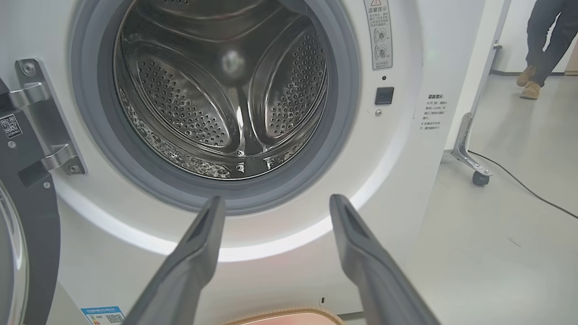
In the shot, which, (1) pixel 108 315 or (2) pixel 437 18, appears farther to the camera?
(1) pixel 108 315

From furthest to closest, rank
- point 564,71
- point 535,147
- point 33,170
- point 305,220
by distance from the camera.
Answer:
point 564,71 → point 535,147 → point 305,220 → point 33,170

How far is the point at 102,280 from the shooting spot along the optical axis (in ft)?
1.255

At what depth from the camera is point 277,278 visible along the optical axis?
463mm

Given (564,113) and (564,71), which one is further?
(564,71)

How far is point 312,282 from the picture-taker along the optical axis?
488 millimetres

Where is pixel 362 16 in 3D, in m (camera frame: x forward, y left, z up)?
(0.272, -0.072, 0.145)

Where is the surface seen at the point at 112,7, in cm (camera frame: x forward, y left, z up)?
(25.1, 17.2, 15.1)

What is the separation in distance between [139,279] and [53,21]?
35.7 centimetres

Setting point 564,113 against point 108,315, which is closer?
point 108,315

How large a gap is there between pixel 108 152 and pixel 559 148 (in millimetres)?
1772

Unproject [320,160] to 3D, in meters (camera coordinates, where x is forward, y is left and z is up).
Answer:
(0.355, -0.041, 0.003)

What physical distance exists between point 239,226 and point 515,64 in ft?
9.860

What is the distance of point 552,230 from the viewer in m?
0.820

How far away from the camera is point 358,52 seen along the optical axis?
290mm

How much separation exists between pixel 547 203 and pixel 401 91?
3.285ft

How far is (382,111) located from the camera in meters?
0.325

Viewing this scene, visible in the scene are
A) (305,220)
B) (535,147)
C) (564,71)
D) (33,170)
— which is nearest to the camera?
(33,170)

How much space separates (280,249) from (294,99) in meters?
0.369

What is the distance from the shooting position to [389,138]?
33.9cm

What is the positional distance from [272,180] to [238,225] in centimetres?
8.2

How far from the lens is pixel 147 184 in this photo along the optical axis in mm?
340

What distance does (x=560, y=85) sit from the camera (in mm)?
2236
